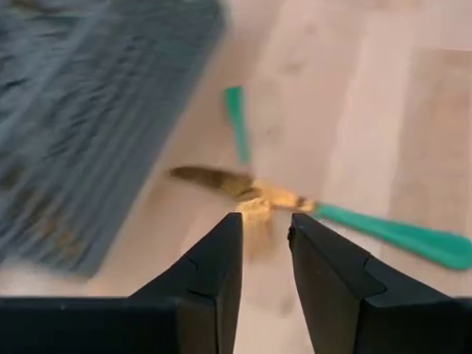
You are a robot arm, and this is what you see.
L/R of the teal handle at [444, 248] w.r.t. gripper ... right
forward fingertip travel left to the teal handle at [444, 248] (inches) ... 3
